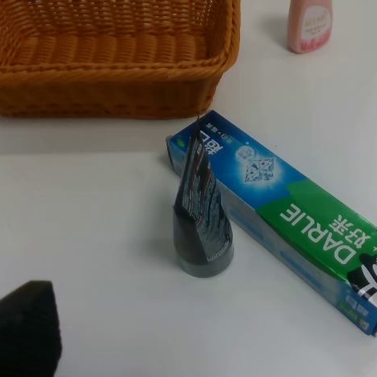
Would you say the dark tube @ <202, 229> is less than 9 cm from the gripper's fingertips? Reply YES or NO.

NO

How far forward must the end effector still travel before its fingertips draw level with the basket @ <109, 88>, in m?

0.357 m along the approach axis.

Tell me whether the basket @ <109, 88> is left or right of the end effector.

Left, judging by the image.

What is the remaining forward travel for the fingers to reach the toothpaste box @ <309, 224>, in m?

Close to 0.241 m.

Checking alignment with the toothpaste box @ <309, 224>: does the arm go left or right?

I'm going with right.

